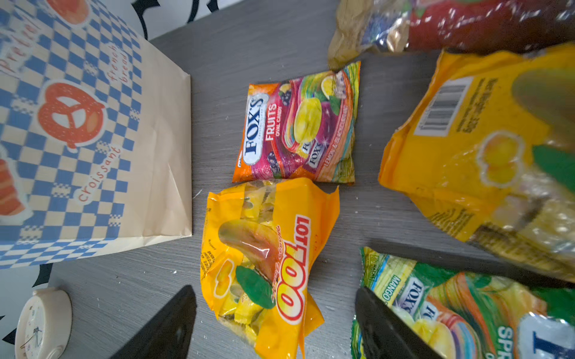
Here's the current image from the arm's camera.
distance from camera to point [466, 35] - 16cm.
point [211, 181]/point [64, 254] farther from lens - Point [211, 181].
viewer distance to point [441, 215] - 16cm.
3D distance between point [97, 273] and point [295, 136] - 46cm.
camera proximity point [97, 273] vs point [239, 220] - Point [239, 220].
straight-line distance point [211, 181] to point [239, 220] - 13cm.
